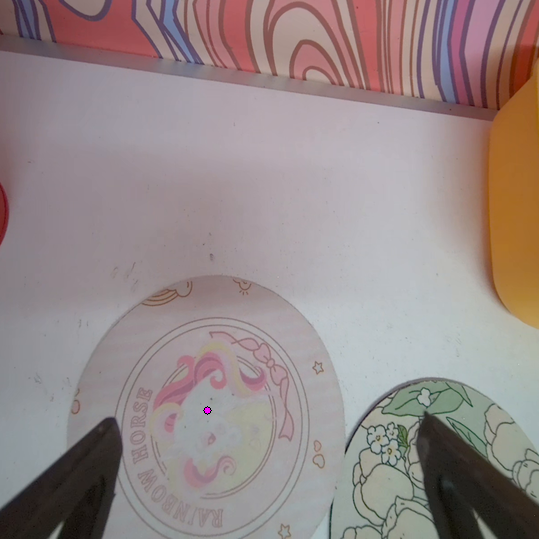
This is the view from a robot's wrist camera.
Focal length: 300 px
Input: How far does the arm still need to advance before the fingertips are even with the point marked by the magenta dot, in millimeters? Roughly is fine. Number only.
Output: 77
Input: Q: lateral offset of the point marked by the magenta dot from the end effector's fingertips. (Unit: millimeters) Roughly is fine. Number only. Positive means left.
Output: 38
